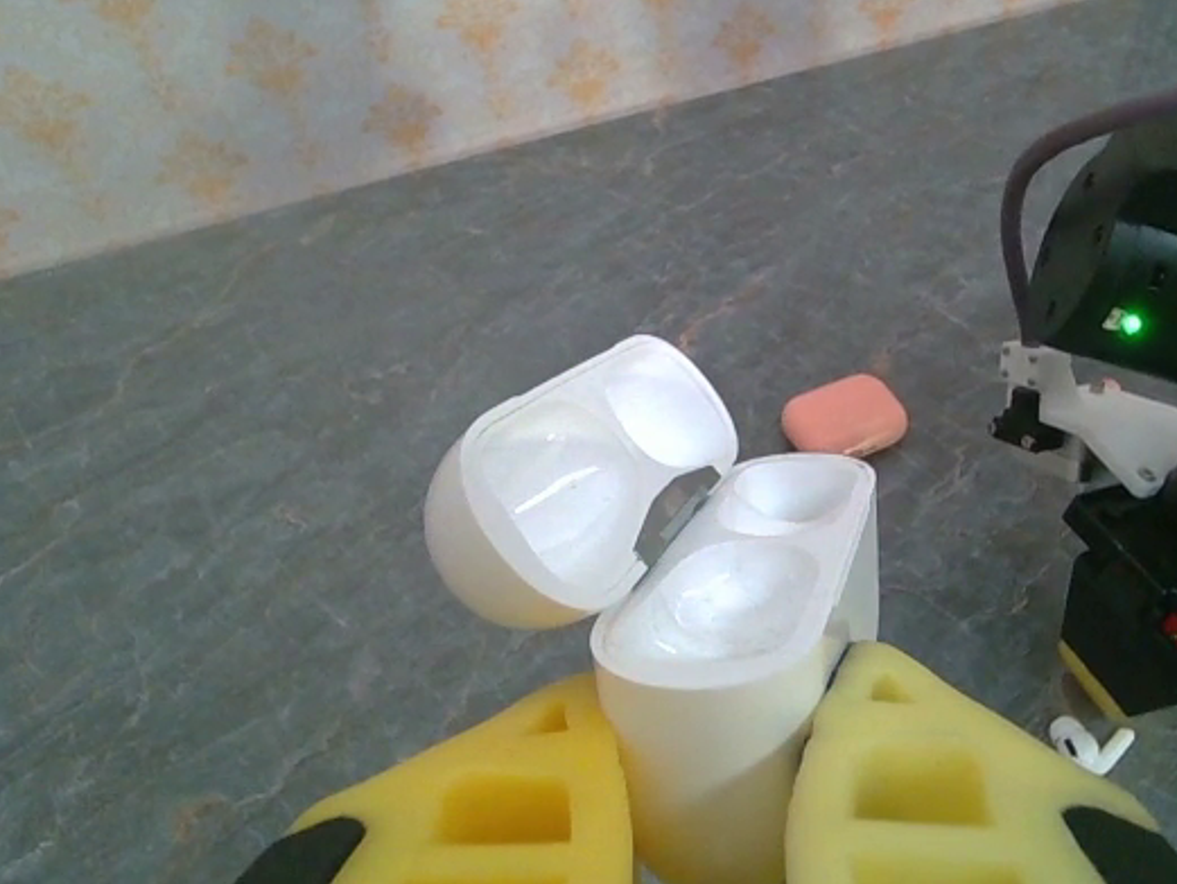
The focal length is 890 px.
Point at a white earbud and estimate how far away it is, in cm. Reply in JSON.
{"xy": [1078, 738], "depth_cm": 34.2}
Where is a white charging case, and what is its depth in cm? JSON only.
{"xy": [717, 643], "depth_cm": 8.0}
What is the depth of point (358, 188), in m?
0.657
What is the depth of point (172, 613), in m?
0.401
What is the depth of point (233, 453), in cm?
47.1
